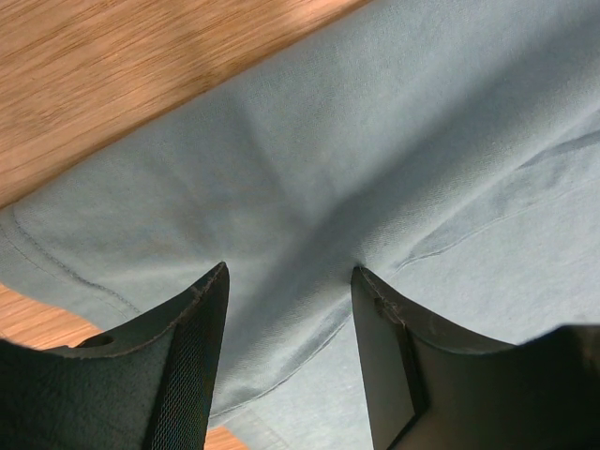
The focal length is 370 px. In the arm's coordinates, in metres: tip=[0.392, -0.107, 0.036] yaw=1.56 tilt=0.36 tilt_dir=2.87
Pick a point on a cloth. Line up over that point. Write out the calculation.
Cloth: at (415, 144)
Where the gripper would land: (288, 240)
Gap right in the image ~ 0.052 m
Gap up in the image ~ 0.046 m
Image right, in the arm's axes = (cos(yaw), sin(yaw)) = (cos(1.56), sin(1.56)) = (0.011, 1.000)
Image up, in the arm's axes = (-sin(yaw), cos(yaw)) = (-1.000, 0.011)
Move = gap right * image right + gap up * image up = 0.052 * (0.011, 1.000) + 0.046 * (-1.000, 0.011) = (-0.045, 0.053) m
Goal = tip + move = (0.392, -0.107) + (-0.045, 0.053) = (0.347, -0.054) m
Distance to move = sqrt((-0.045)**2 + 0.053**2) = 0.070 m
Lined up to begin with (within 0.02 m)? 0.070 >= 0.02, so no
